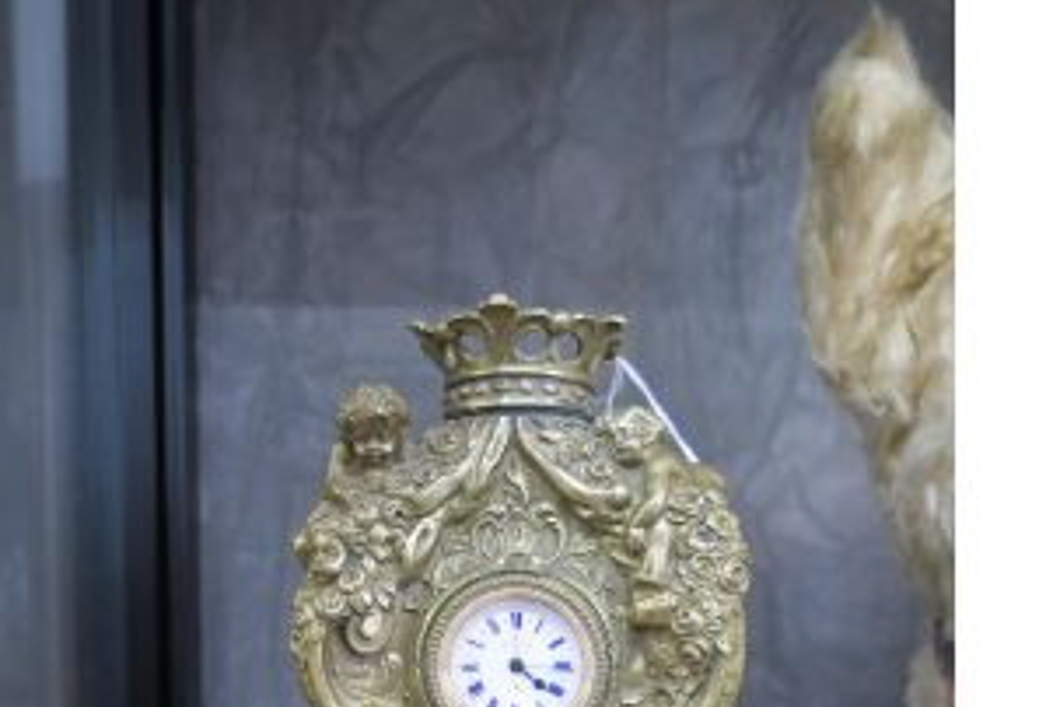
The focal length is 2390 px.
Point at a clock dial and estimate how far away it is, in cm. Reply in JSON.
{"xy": [516, 670], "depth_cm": 52.2}
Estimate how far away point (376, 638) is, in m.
0.521
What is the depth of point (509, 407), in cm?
52.5
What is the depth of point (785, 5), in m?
0.676
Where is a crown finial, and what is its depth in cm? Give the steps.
Location: (519, 355)
Opposite edges: (428, 355), (617, 351)
Span in pixels = √((617 − 428)² + (355 − 351)²) = 189 px
Physical span ≈ 4.2 cm
Depth = focal length × physical span / span in pixels = 2390 × 4.2 / 189 = 53.1 cm
